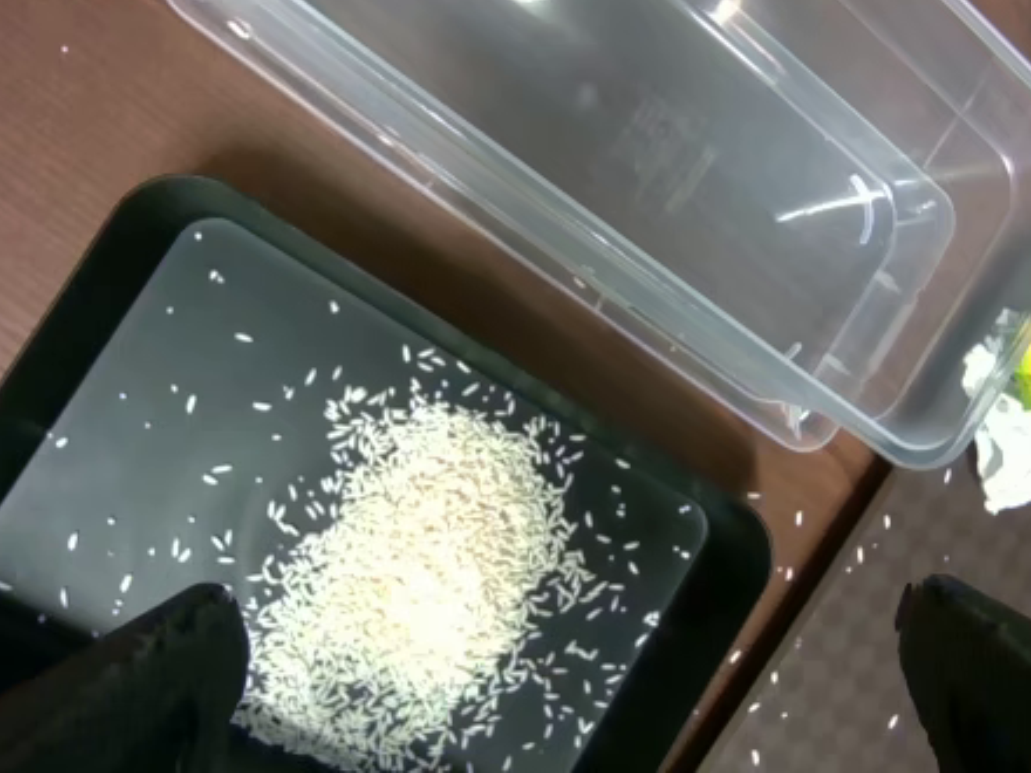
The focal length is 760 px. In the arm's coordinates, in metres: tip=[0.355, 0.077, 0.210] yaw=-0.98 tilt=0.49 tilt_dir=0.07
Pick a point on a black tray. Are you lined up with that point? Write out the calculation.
Black tray: at (83, 457)
Where the gripper would land: (423, 419)
Gap right in the image ~ -0.122 m
Gap up in the image ~ -0.012 m
Image right, in the arm's axes = (cos(yaw), sin(yaw)) = (cos(-0.98), sin(-0.98)) = (0.557, -0.830)
Image up, in the arm's axes = (-sin(yaw), cos(yaw)) = (0.830, 0.557)
Move = gap right * image right + gap up * image up = -0.122 * (0.557, -0.830) + (-0.012) * (0.830, 0.557) = (-0.078, 0.095) m
Goal = tip + move = (0.355, 0.077) + (-0.078, 0.095) = (0.277, 0.172) m
Length of the move = sqrt((-0.078)**2 + 0.095**2) = 0.123 m
Lined up (within 0.02 m)? 0.123 >= 0.02, so no
